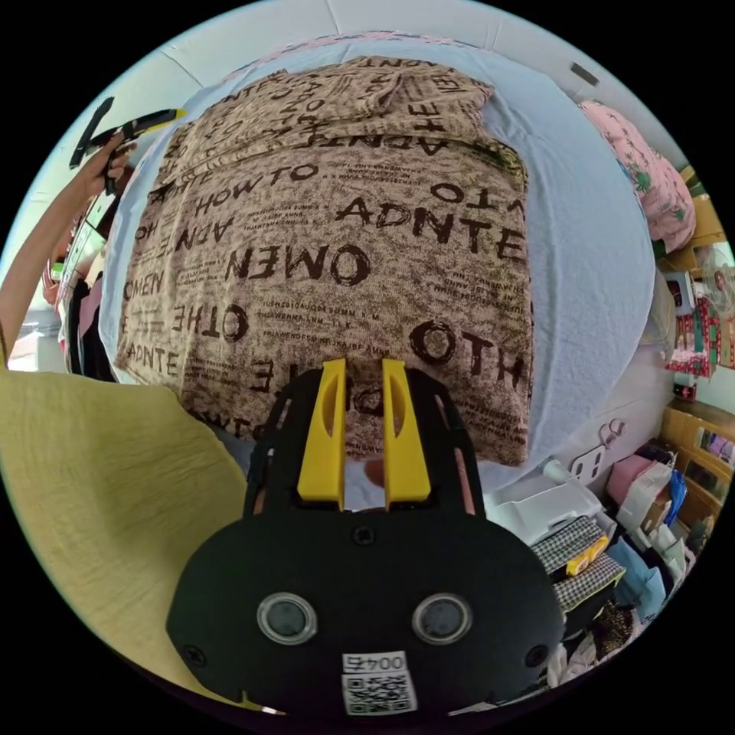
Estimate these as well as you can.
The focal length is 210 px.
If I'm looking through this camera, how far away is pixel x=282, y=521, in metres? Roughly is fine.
approx. 0.05 m
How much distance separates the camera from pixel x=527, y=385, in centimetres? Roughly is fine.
approx. 16 cm
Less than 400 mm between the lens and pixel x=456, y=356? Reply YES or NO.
YES
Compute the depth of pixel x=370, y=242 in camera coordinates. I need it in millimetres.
approx. 170 mm
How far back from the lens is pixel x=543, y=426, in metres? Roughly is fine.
approx. 0.17 m
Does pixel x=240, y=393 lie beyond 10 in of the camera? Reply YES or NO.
NO
